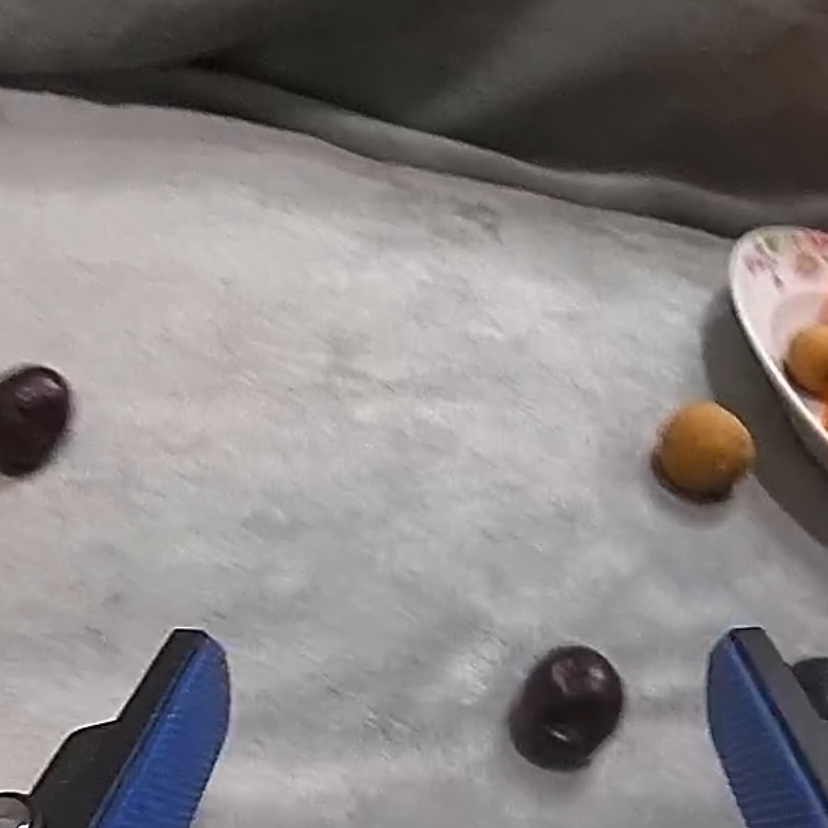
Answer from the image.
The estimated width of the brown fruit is 2.8 centimeters.
